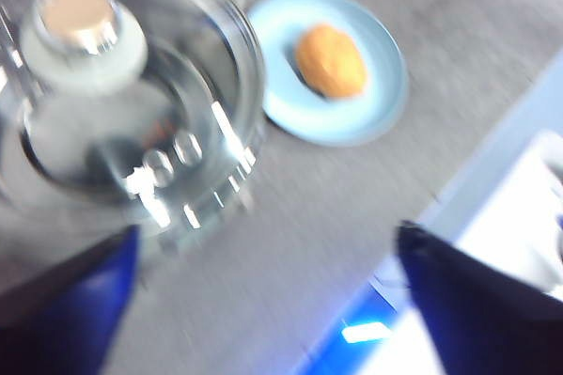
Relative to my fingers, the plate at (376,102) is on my right.
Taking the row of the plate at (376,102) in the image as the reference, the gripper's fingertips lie below it.
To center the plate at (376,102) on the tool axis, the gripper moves 125 mm right and 52 mm down.
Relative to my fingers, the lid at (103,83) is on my left.
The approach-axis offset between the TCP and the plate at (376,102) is 373 mm.
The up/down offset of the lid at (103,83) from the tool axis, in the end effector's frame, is 19 mm up.
